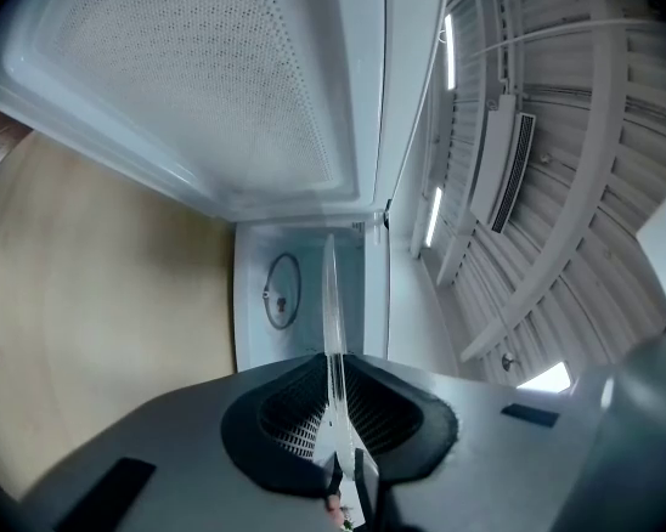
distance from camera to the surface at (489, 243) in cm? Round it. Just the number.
232
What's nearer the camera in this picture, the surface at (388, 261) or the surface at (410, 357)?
surface at (388, 261)
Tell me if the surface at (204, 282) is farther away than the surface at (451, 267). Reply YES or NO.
NO
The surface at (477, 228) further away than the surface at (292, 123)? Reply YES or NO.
YES
